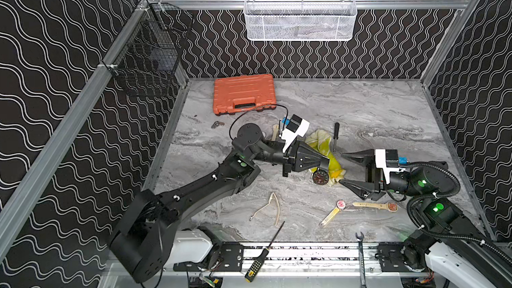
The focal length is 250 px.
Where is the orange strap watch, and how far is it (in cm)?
(390, 207), 84.6 cm
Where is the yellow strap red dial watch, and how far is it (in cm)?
(340, 204), 85.7 cm
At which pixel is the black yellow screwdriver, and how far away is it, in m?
(254, 269), 0.722 m
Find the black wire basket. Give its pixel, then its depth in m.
(145, 59), 0.960 m
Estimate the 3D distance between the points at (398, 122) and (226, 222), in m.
0.781
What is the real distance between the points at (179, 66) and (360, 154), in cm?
93.6
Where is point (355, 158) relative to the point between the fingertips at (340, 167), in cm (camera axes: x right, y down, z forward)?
4.4, -1.6, 3.1
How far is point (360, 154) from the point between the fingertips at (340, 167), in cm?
5.8
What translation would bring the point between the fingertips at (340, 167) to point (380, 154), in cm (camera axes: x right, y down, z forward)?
7.0, -4.7, -7.9
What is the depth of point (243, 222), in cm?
83.2
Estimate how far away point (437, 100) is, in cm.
119.1
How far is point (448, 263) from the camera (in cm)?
60.0
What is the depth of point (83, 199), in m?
0.667
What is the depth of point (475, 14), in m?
0.945
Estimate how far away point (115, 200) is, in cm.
79.3
